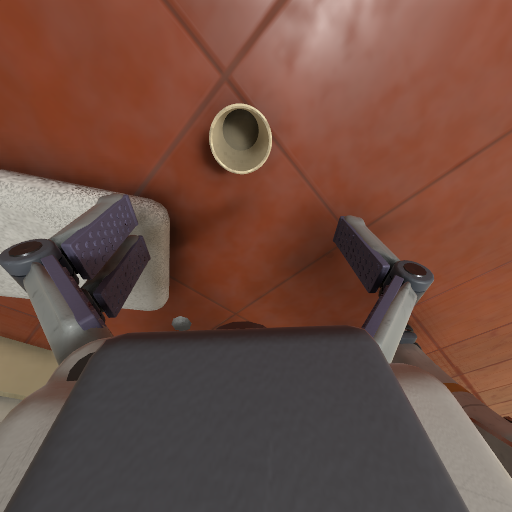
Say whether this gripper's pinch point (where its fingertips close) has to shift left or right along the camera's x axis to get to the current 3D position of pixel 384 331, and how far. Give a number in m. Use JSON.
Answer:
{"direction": "right", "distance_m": 0.050}

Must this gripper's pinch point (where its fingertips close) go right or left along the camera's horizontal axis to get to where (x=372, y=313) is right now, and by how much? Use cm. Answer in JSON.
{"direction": "right", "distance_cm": 4.9}

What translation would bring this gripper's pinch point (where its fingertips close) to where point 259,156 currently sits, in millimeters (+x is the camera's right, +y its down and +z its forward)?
(13, -90, 96)

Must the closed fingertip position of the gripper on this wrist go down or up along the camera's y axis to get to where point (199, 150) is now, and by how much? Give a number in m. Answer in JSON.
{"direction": "up", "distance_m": 0.121}

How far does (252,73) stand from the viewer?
9.14 inches

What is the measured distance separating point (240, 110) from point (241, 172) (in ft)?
0.284

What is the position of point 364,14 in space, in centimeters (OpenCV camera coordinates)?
(10.8, -24.1, 21.0)

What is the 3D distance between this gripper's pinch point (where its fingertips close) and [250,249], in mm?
250

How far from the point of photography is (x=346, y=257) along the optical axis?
123 mm

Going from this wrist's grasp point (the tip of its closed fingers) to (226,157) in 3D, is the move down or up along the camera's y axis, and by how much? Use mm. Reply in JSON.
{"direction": "up", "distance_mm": 91}

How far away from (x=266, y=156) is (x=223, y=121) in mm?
85

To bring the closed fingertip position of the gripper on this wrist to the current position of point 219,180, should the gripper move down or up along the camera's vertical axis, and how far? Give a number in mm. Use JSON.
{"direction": "up", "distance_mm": 91}

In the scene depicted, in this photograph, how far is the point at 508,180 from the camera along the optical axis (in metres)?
0.328

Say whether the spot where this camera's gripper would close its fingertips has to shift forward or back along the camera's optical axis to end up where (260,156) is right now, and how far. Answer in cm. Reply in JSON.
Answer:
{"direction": "forward", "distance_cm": 9.3}

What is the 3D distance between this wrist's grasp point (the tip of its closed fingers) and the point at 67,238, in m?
0.082

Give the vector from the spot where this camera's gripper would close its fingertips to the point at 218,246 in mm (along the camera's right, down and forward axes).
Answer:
(-57, 0, 241)

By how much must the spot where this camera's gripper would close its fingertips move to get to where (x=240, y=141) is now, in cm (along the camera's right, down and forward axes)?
(-1.0, -12.7, 13.3)

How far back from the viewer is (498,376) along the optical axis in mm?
843

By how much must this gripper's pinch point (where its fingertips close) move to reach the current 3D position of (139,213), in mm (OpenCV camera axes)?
(-141, -38, 141)

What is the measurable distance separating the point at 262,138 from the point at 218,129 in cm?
4.9
